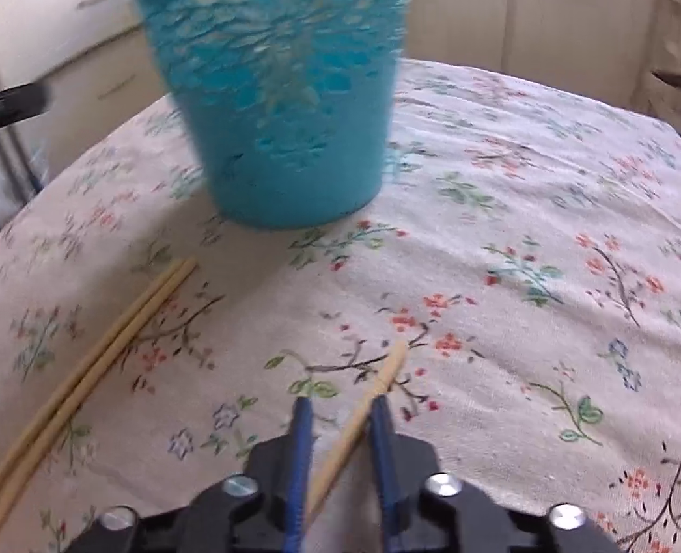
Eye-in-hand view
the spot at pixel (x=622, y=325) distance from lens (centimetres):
14.1
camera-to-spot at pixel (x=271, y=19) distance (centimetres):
11.5
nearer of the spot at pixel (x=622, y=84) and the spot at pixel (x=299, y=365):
spot at pixel (x=299, y=365)
